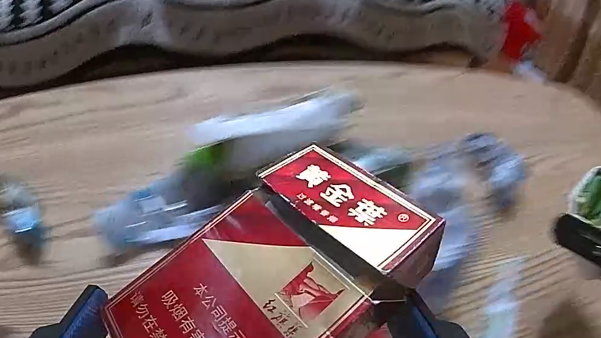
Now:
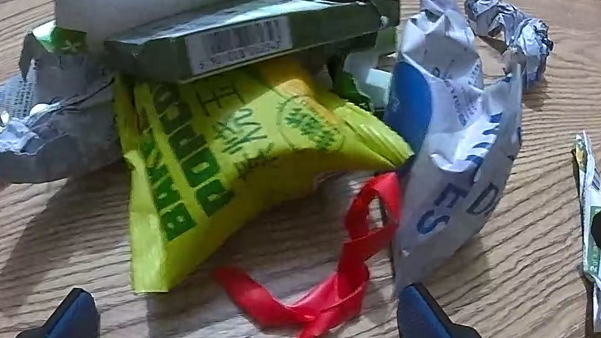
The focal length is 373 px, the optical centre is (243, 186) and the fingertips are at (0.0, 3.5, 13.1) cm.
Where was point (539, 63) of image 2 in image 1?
[514, 189]
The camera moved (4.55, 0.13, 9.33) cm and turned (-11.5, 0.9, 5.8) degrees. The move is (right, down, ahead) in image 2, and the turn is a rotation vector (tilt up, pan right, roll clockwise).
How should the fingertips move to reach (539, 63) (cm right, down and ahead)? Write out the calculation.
Match in image 1: (514, 189)
Lens distortion: too large to triangulate
Depth by eye ≈ 15.5 cm
Right of the camera ≈ 17.0 cm
Down from the camera ≈ -7.0 cm
Offset = (right, down, depth) − fingertips = (17.0, -7.0, 15.5) − (0.0, 3.5, 13.1) = (17.0, -10.5, 2.4) cm
If I closed now, would that point be between the fingertips? no
